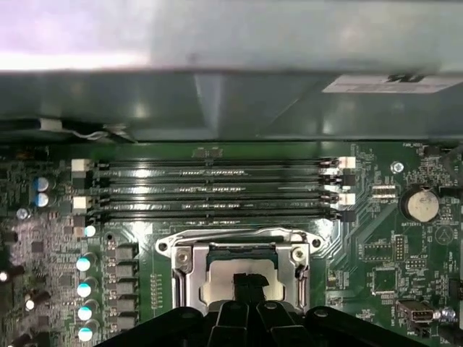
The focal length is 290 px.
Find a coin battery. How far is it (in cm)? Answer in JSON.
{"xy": [422, 204], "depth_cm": 17.5}
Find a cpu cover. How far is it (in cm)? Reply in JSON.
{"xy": [181, 264], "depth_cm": 16.9}
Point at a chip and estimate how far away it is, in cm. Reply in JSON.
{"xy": [217, 285], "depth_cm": 16.9}
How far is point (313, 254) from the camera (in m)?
0.18
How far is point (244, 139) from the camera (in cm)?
17.1
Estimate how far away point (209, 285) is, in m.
0.17
